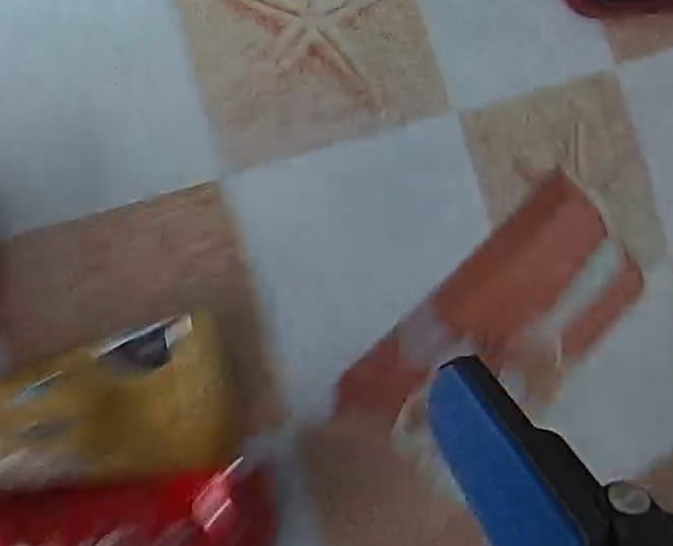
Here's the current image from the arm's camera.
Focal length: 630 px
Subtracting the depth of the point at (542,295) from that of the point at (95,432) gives -4 cm.
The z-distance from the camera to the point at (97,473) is 15 cm.
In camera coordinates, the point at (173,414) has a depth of 16 cm.
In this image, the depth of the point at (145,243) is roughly 16 cm.
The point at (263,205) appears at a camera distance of 17 cm.
